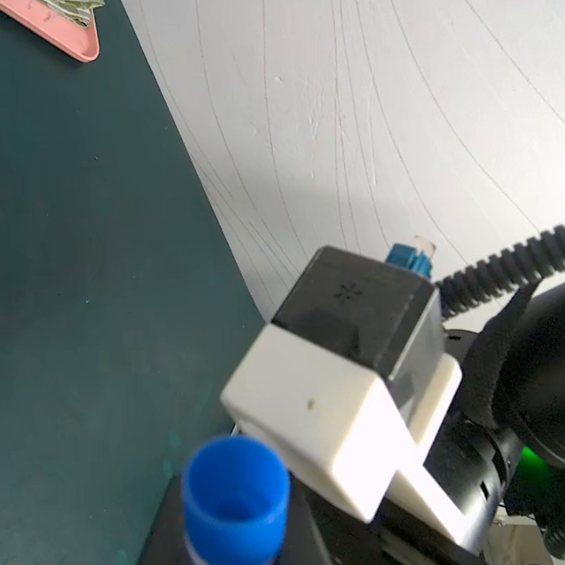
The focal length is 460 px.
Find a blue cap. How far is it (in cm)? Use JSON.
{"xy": [234, 482], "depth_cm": 6.6}
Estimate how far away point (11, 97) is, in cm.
39.9
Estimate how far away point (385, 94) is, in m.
0.604
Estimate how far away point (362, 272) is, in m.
0.108
